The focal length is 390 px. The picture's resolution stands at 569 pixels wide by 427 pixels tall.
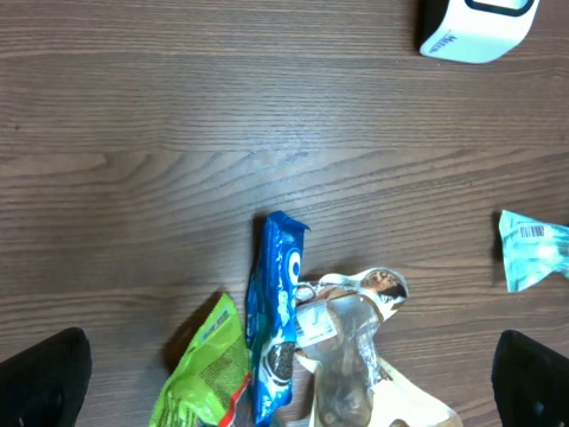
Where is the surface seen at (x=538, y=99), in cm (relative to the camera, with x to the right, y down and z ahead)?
(28.9, -13.0, 43.2)

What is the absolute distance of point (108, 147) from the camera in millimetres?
347

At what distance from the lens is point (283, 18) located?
0.372m

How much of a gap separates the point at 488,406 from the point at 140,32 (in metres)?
0.544

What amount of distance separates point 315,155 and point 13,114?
0.272m

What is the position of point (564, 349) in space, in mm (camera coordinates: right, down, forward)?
(340, 165, 459)

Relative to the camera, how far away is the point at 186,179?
36.2cm

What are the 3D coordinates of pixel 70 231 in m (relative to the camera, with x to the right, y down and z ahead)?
(-0.192, 0.016, 0.345)

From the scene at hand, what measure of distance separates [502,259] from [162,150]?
1.261 ft

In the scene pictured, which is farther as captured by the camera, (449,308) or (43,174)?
(449,308)

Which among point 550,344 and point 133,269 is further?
point 550,344

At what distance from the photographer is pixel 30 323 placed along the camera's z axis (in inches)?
13.46

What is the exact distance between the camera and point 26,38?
1.082ft

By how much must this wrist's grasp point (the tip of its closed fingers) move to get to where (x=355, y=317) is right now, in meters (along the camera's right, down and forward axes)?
(0.063, 0.059, 0.248)

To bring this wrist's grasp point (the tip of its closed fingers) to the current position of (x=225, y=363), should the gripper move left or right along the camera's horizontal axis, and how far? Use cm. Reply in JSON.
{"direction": "left", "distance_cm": 5.0}

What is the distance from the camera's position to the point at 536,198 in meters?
0.439

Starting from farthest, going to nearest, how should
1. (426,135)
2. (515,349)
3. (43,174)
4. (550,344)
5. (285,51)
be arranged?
(550,344)
(426,135)
(285,51)
(43,174)
(515,349)

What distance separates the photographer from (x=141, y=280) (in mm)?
358

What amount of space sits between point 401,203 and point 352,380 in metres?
0.183

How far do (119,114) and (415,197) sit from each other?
30.4cm

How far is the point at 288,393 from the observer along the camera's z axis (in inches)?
13.49

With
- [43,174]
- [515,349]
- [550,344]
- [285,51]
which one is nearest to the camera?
[515,349]

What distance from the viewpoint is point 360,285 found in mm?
345

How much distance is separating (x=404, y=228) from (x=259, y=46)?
0.773ft

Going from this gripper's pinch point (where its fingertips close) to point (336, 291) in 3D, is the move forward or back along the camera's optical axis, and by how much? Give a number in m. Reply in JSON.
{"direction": "forward", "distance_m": 0.259}

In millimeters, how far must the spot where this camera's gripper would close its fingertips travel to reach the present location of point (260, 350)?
262

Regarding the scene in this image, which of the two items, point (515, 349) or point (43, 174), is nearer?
point (515, 349)
